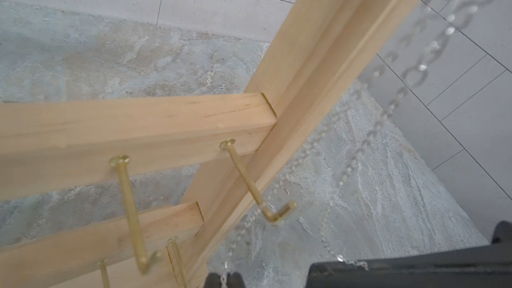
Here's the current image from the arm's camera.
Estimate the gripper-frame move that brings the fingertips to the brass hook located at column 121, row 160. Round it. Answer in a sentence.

My fingers reach the brass hook located at column 121, row 160 once I move 3 cm left, 4 cm up and 1 cm forward.

